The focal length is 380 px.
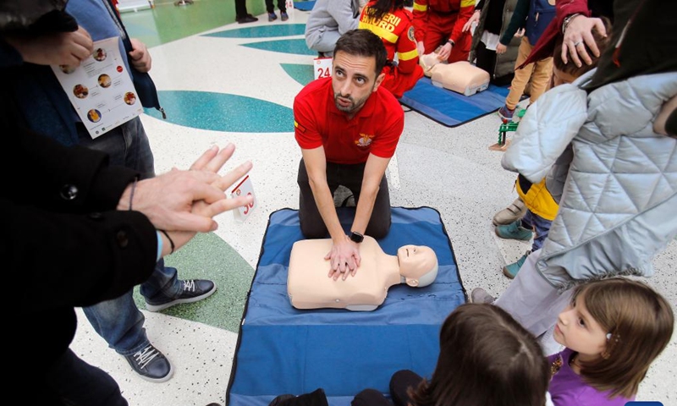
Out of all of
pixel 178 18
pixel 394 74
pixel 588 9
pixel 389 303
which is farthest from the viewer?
pixel 178 18

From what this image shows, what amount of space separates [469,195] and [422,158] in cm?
46

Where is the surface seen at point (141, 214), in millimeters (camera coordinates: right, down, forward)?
(-346, 20, 670)

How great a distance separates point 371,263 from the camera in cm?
157

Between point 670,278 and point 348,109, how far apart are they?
5.56 ft

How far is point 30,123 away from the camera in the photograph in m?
0.99

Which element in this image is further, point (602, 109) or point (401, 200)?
point (401, 200)

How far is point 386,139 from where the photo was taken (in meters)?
1.58

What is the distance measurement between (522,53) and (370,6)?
113 cm

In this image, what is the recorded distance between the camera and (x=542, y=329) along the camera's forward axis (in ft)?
4.54

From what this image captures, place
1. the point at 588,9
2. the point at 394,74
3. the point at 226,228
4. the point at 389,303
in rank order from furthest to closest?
the point at 394,74 > the point at 226,228 > the point at 389,303 > the point at 588,9

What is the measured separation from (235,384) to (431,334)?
2.47 feet

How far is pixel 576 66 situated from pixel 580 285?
690mm

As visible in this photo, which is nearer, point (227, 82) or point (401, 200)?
point (401, 200)

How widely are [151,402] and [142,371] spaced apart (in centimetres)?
11

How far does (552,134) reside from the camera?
98 centimetres

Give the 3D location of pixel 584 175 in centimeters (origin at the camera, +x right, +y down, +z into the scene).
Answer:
(67, -8, 105)

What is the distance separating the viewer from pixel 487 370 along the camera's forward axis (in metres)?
0.79

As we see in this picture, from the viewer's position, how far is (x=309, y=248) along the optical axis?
164 centimetres

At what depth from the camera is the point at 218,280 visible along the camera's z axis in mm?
1789

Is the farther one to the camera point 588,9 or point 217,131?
point 217,131

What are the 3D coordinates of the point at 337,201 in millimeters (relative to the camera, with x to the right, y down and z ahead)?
(-7, -7, 2117)

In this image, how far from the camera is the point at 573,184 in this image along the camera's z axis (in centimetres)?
108
